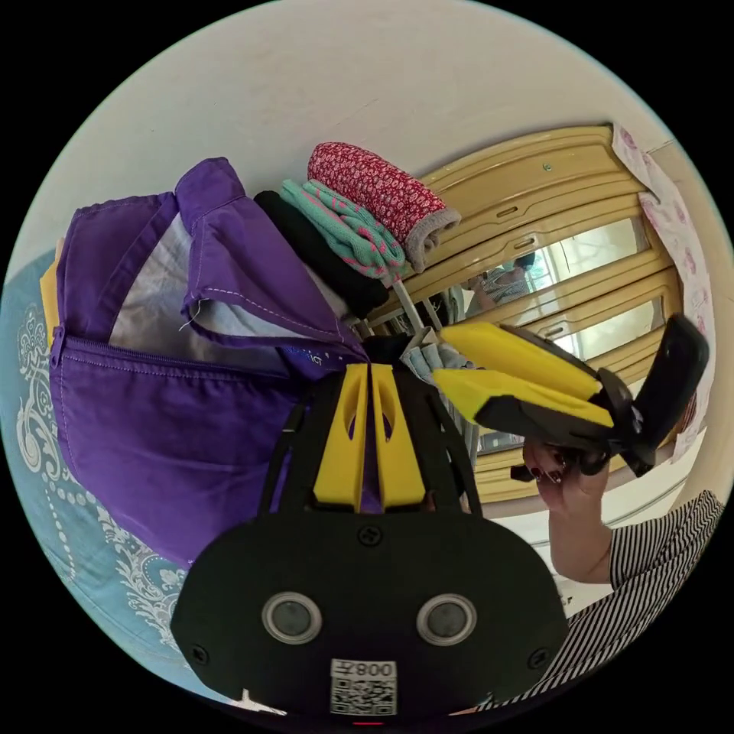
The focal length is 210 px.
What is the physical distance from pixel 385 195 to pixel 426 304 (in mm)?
508

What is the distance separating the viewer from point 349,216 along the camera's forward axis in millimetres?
297

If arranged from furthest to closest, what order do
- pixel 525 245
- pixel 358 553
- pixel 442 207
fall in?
1. pixel 525 245
2. pixel 442 207
3. pixel 358 553

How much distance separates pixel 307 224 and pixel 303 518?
38.1cm

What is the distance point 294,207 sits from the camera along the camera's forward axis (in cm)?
28.5

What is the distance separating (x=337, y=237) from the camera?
10.96 inches

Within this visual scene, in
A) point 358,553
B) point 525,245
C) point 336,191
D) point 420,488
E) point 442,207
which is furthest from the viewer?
point 525,245

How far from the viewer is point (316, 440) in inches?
3.04

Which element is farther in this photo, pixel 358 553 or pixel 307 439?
pixel 307 439

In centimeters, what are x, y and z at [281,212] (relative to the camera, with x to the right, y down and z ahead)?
(-14.5, -26.1, 27.8)

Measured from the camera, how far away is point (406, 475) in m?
0.067

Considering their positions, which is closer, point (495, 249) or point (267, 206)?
point (267, 206)

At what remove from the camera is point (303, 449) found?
0.243 feet

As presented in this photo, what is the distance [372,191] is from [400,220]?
6.6 centimetres

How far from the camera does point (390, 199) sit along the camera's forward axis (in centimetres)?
24.5

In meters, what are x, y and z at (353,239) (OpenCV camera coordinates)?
(-0.023, -0.188, 0.272)

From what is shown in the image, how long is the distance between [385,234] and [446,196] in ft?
1.438

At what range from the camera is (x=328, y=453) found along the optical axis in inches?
2.89

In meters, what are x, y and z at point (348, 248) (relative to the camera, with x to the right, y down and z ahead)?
(-0.032, -0.188, 0.294)

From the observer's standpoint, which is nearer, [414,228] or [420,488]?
[420,488]

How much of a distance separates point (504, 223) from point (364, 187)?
1.548ft

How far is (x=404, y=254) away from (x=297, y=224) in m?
0.181

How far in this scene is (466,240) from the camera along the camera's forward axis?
526 millimetres
